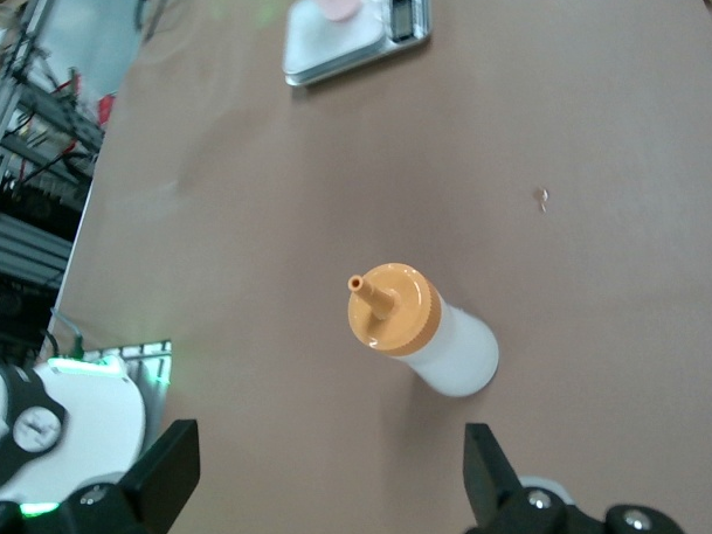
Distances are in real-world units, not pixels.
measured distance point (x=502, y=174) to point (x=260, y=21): 20.9 inches
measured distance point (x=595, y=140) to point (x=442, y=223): 6.2 inches
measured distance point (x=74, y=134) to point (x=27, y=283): 20.1 inches
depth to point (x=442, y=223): 17.8 inches
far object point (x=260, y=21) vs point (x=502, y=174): point (x=260, y=21)
